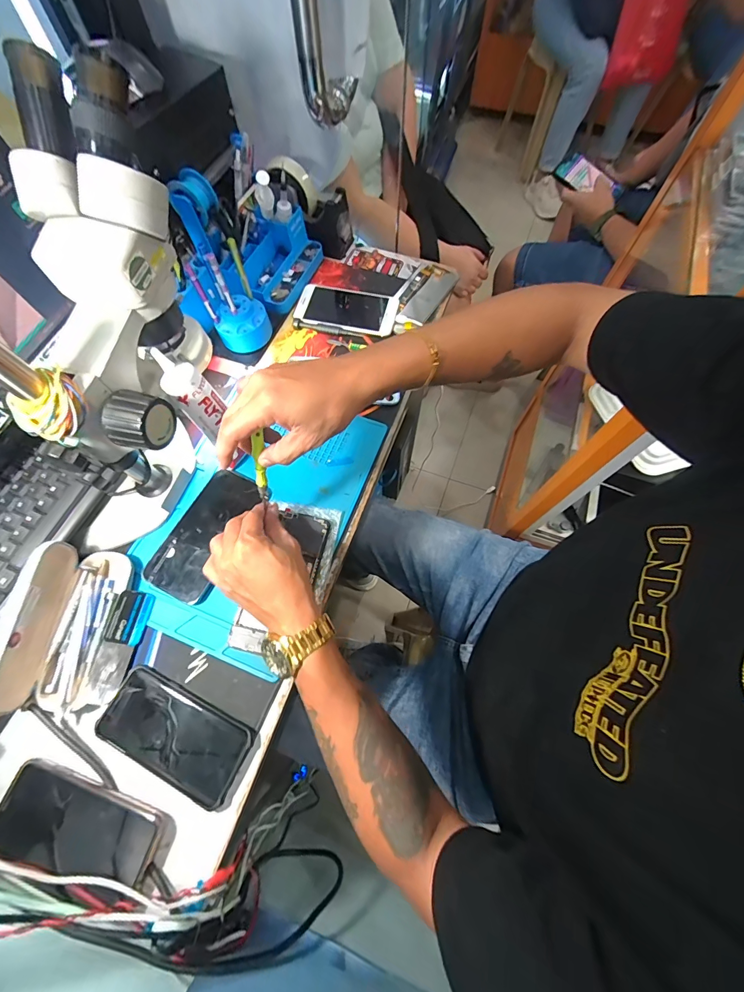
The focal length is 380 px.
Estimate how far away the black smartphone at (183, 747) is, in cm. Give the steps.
Edge pixels: (115, 696), (235, 776)
Physical size across the line of sight ≈ 14.5 cm
Size in the image = √((235 - 115)² + (776 - 696)²) = 144 px
Distance from the camera = focal length · physical size / size in the image = 380 · 14.5 / 144 = 38.3 cm
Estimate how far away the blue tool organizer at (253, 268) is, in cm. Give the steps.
Edge pixels: (183, 169), (249, 356)
Physical size across the line of sight ≈ 28.4 cm
Size in the image = √((249 - 183)² + (356 - 169)²) = 198 px
Distance from the camera = focal length · physical size / size in the image = 380 · 28.4 / 198 = 54.5 cm
